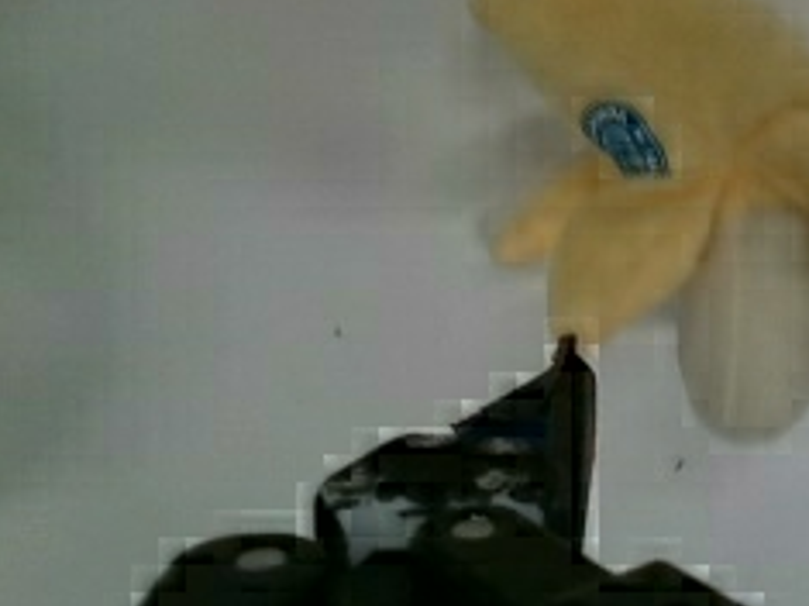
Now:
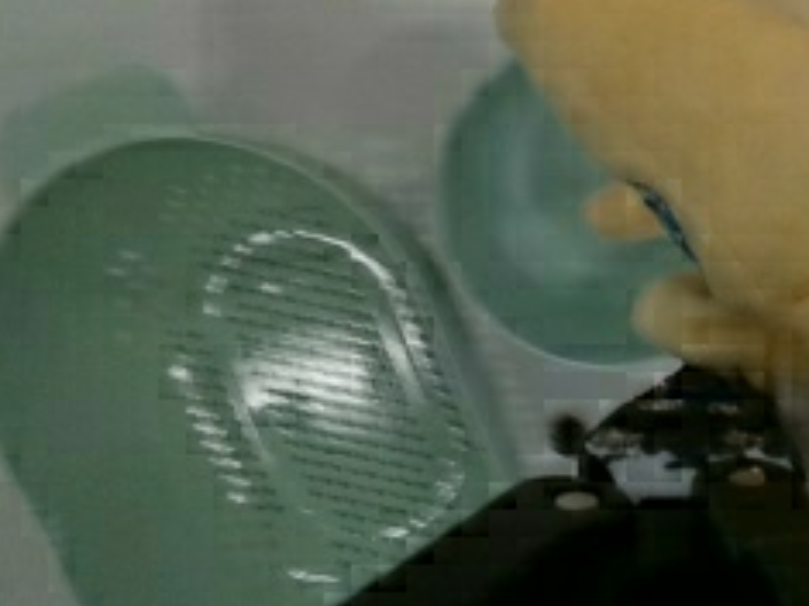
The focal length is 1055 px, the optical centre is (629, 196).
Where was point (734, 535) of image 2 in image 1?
on the gripper
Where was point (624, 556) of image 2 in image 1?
on the gripper
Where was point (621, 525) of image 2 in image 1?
on the gripper
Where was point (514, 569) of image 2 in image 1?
on the gripper
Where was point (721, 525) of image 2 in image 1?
on the gripper
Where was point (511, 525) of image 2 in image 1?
on the gripper
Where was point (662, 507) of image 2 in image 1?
on the gripper
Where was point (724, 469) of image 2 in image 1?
on the gripper
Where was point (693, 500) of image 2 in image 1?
on the gripper
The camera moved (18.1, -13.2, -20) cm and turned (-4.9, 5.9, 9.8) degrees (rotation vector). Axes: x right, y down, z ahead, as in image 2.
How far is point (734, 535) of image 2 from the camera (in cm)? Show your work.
Same point in image 1: it moves with the camera, so can't triangulate
Depth by eye ≈ 9.7 cm
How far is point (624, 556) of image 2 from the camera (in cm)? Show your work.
Same point in image 1: it moves with the camera, so can't triangulate
Depth by eye ≈ 10.6 cm
